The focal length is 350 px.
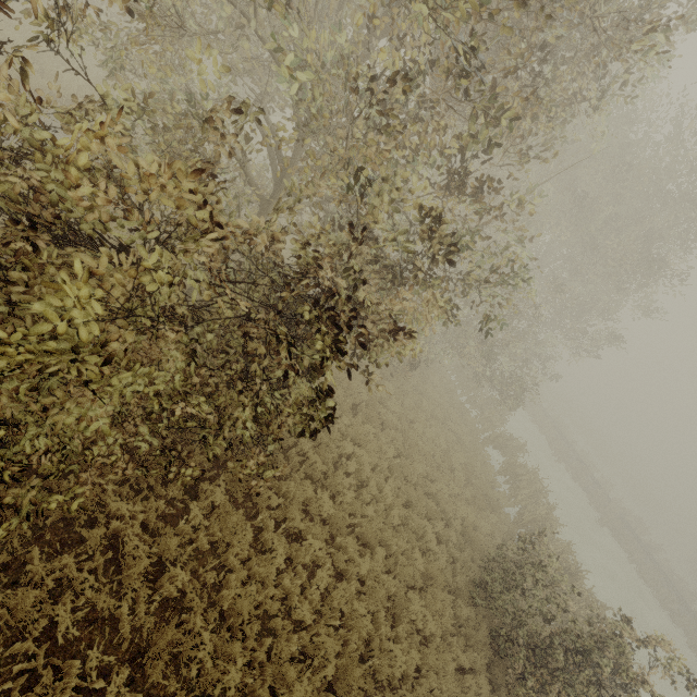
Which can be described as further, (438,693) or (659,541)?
(659,541)

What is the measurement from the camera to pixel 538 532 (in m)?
10.6

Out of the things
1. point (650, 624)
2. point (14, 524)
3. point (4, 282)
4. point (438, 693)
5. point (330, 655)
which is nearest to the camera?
point (4, 282)

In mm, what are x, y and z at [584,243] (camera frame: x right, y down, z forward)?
(10249, -4568, 15148)

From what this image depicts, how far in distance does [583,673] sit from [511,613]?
2.51 meters

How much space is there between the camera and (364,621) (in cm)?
730

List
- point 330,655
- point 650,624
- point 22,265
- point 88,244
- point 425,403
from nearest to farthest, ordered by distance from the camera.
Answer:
point 22,265, point 88,244, point 330,655, point 425,403, point 650,624

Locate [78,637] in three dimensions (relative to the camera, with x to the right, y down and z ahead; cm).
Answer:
(-365, 392, 472)

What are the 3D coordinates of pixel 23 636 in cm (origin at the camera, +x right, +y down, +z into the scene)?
(-410, 364, 440)

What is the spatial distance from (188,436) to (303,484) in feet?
10.1

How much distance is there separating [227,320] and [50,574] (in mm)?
4319

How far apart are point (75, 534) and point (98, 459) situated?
1.76m

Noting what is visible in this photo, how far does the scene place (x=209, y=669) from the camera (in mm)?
4973

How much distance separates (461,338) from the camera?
17.5 metres

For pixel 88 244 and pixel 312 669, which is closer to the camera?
pixel 88 244

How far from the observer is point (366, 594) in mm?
8312

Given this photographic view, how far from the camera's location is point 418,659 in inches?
309

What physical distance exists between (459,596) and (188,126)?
522 inches

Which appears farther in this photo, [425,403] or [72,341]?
[425,403]

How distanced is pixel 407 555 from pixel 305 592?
153 inches

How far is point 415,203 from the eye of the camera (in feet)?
13.8

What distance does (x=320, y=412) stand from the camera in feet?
13.7

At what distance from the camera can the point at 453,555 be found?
37.7 ft
